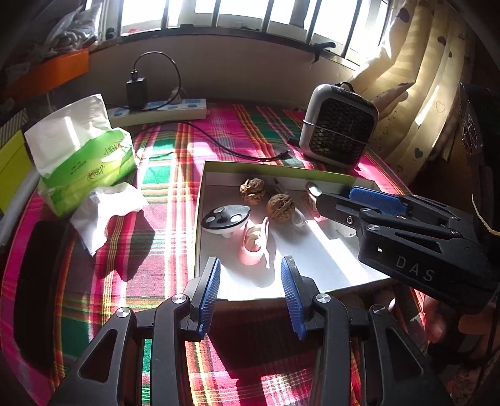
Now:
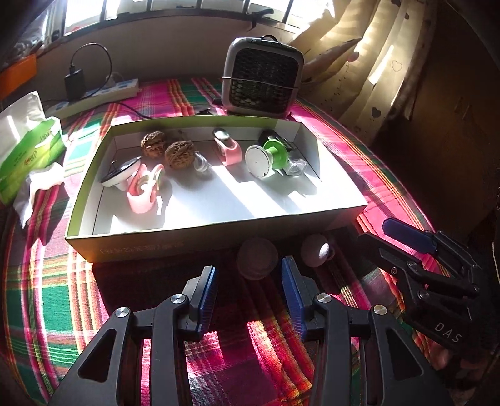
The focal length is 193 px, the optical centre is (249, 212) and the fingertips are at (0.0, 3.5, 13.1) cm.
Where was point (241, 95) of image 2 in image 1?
[321, 143]
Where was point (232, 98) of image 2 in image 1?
[313, 145]
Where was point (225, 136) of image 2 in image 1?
[318, 192]
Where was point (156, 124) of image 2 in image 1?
[252, 169]
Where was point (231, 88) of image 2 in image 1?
[313, 136]
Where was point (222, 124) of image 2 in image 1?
[312, 177]
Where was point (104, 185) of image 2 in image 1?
[207, 230]
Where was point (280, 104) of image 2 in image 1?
[353, 157]
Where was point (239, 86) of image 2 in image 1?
[321, 134]
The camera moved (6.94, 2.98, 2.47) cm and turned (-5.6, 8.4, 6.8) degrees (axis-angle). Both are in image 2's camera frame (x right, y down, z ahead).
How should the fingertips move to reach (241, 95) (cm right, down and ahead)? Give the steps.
In image 1: (321, 143)
Lens distortion: too large to triangulate
Depth by eye ~ 24.8 cm
Right of the camera ~ -1.2 cm
Down from the camera ~ -17.4 cm
From the fingertips = (right, down, depth) - fingertips = (-1.2, -17.4, 24.8) - (0.0, 3.5, 13.1) = (-1.2, -20.9, 11.7) cm
Between the fingers? no
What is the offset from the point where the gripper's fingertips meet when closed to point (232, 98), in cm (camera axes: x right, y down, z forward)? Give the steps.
In image 1: (313, 145)
Lens distortion: too large to triangulate
Depth by eye ~ 25.3 cm
Right of the camera ~ -2.5 cm
Down from the camera ~ -17.2 cm
From the fingertips = (right, down, depth) - fingertips = (-2.5, -17.2, 25.3) - (0.0, 3.5, 13.1) = (-2.5, -20.7, 12.2) cm
Between the fingers? no
